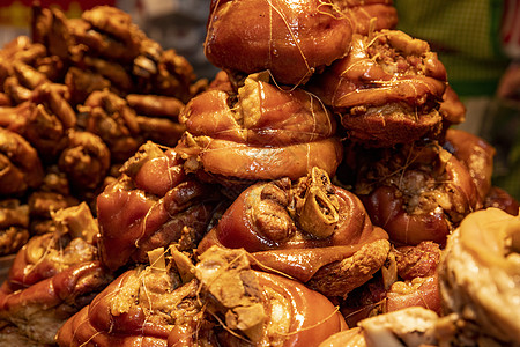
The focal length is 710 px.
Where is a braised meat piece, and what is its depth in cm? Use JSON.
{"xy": [305, 233], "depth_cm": 58.8}
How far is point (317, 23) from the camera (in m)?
0.608
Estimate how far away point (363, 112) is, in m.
0.616
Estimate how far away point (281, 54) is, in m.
0.607
